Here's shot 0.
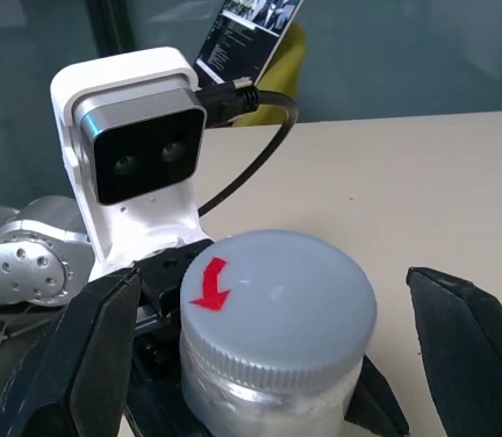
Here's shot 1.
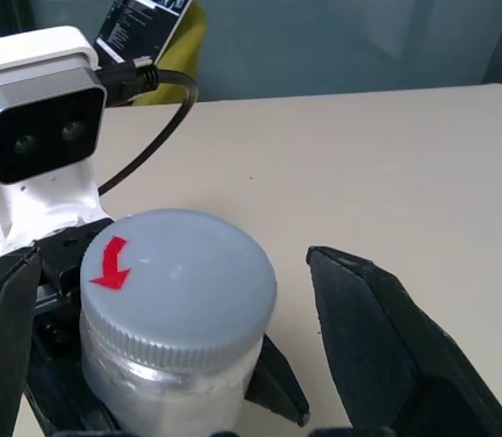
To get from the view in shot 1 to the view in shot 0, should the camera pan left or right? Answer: left
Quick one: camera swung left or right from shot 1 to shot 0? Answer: left
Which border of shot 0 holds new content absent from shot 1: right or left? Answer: left
